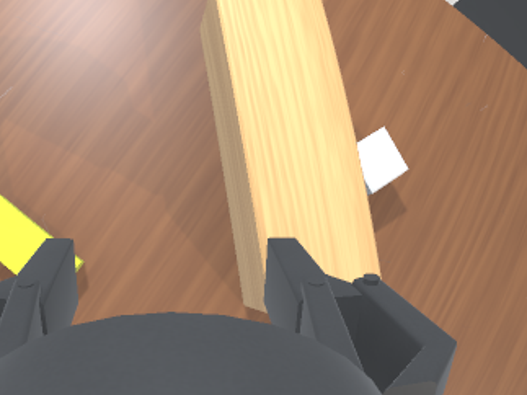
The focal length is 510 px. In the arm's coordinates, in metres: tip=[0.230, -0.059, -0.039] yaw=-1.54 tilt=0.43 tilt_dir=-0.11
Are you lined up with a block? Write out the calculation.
Block: pixel (8, 234)
Spot straight below the gripper: (163, 271)
Gap right in the picture ≈ -0.064 m
Gap up in the picture ≈ 0.015 m
Picture right, in the arm's axes = (cos(yaw), sin(yaw)) = (cos(-1.54), sin(-1.54)) = (0.031, -1.000)
Picture up, in the arm's axes = (-sin(yaw), cos(yaw)) = (1.000, 0.031)
Move = gap right × picture right + gap up × picture up = -0.064 × (0.031, -1.000) + 0.015 × (1.000, 0.031) = (0.013, 0.064) m
Target = tip + move = (0.230, -0.059) + (0.013, 0.064) = (0.243, 0.005) m
Length of the move = √(0.013² + 0.064²) = 0.065 m
Lined up (within 0.02 m)? 0.065 ≥ 0.02, so no
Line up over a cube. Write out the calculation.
Cube: pixel (379, 160)
Spot straight below the gripper: (163, 271)
Gap right in the picture ≈ 0.092 m
Gap up in the picture ≈ 0.044 m
Picture right, in the arm's axes = (cos(yaw), sin(yaw)) = (cos(-1.54), sin(-1.54)) = (0.031, -1.000)
Picture up, in the arm's axes = (-sin(yaw), cos(yaw)) = (1.000, 0.031)
Move = gap right × picture right + gap up × picture up = 0.092 × (0.031, -1.000) + 0.044 × (1.000, 0.031) = (0.047, -0.091) m
Target = tip + move = (0.230, -0.059) + (0.047, -0.091) = (0.277, -0.150) m
Length of the move = √(0.047² + (-0.091)²) = 0.102 m
Lined up already (within 0.02 m)? 0.102 ≥ 0.02, so no
